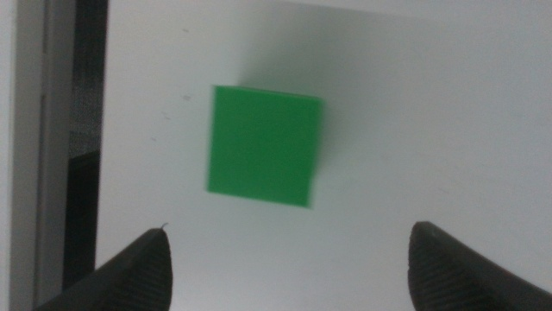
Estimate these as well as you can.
Operator: Give me the range from the camera to the green cube. Give it in cm.
Robot: 18.4 cm
Operator: Measure the width of the green cube from the image. Give it in cm.
Robot: 5.2 cm
